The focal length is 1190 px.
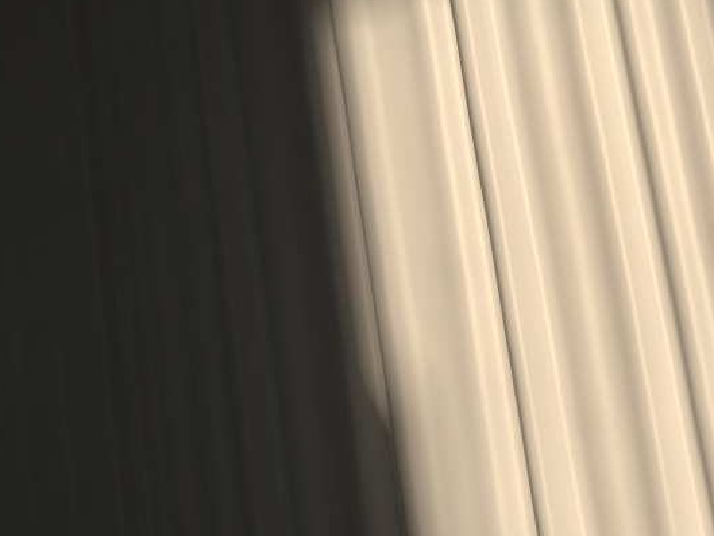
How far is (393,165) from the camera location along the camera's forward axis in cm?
521

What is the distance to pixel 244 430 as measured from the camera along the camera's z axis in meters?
5.26

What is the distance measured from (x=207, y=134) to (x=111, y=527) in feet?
6.34

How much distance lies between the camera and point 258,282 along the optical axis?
5555 mm

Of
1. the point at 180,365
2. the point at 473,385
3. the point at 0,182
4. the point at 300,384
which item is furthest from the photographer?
the point at 0,182

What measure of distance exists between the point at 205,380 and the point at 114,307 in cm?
75

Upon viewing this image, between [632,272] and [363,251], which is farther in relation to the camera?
[363,251]

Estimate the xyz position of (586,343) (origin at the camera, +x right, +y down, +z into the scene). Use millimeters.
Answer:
(874, 286, 4549)

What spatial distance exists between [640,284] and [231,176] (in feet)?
6.90

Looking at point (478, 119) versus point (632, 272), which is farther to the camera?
point (478, 119)

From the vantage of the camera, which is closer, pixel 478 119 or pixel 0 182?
pixel 478 119

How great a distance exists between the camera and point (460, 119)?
5.13 m

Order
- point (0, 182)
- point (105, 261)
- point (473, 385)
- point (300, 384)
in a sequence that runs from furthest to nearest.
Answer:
point (0, 182) → point (105, 261) → point (300, 384) → point (473, 385)

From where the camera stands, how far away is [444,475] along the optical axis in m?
4.74

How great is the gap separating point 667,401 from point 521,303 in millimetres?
690

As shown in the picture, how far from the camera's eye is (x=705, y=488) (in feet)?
13.8

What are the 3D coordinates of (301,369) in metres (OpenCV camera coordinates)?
(-0.24, 0.44, 5.21)

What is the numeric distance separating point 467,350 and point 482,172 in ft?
2.33

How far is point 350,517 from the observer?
4.91 m

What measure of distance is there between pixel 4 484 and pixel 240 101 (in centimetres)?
229

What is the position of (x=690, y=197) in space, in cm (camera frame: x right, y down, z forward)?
(122, -25, 447)

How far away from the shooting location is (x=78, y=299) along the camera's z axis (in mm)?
6064

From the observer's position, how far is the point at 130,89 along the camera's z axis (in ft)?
20.1
